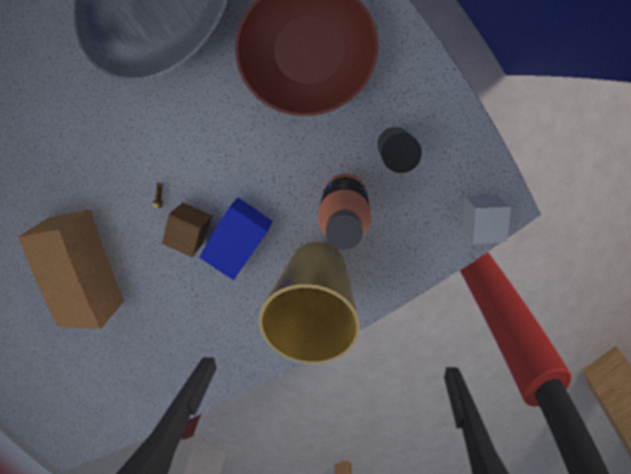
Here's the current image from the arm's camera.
Q1. In the actual world, the cube @ (186, 229) is how far from the spot at (608, 425)? A rough figure will do.
A1. Roughly 2777 mm

Q2. In the actual world, the block @ (236, 238) is how far from the spot at (58, 29)? A rough figure will do.
A2. Roughly 354 mm

Q3. In the actual world, the bowl @ (307, 47) is how far from the cup @ (310, 310)? A rough figure will do.
A3. Roughly 274 mm

Q4. In the actual world, the cylinder @ (399, 149) is how far from the bolt @ (158, 196)? A rough figure will do.
A4. Roughly 269 mm

Q5. In the actual world, the spot at (95, 140) is how far from the bottle @ (344, 211)? A rough figure will do.
A5. Roughly 318 mm

Q6. In the actual world, the spot at (88, 336) is how far from the spot at (25, 31)? A rough figure will do.
A6. Roughly 471 mm

Q7. From this vantage point, how far off is the bolt @ (158, 196)? A rough figure will do.
A7. Roughly 389 mm

Q8. is the cube @ (186, 229) behind the cylinder @ (399, 149) depth-wise
A8. Yep

